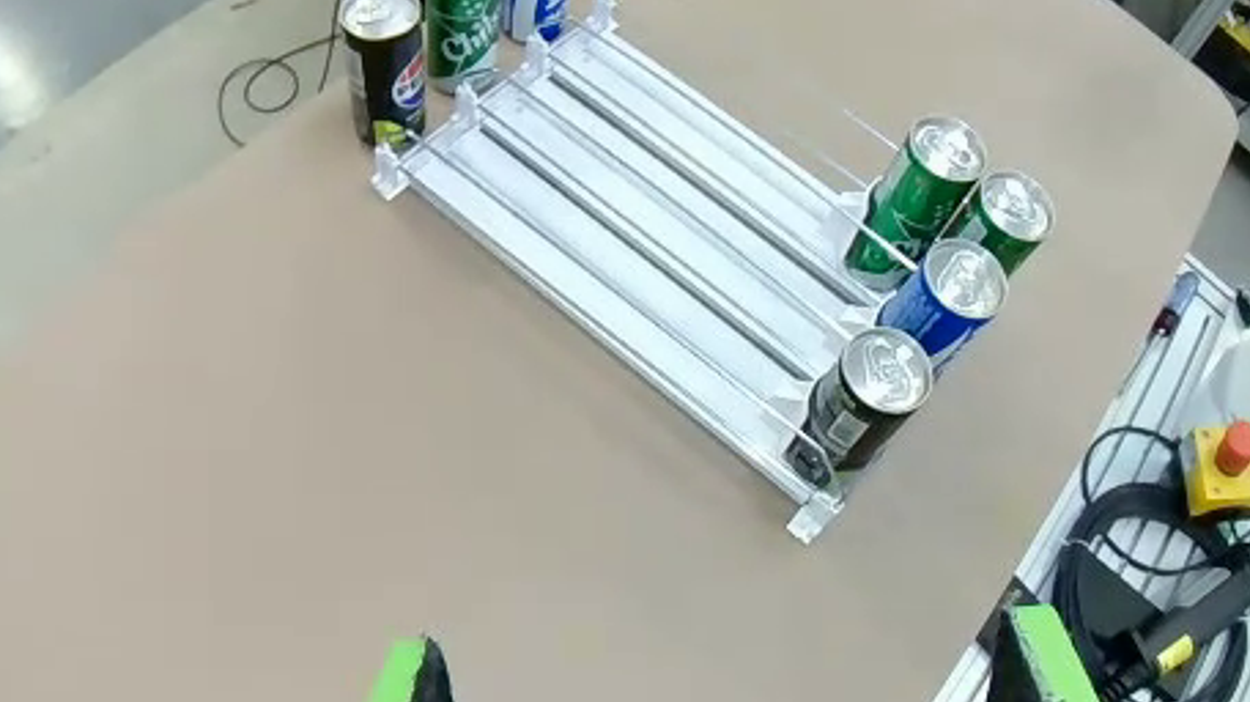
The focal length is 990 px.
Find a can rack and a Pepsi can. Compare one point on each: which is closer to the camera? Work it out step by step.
Can rack: at (651, 212), depth ~ 68.3 cm
Pepsi can: at (941, 305), depth ~ 53.1 cm
Comparison: 53.1 < 68.3
Closer: Pepsi can
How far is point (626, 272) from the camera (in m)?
0.658
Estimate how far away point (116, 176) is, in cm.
164.1
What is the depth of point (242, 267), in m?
0.619
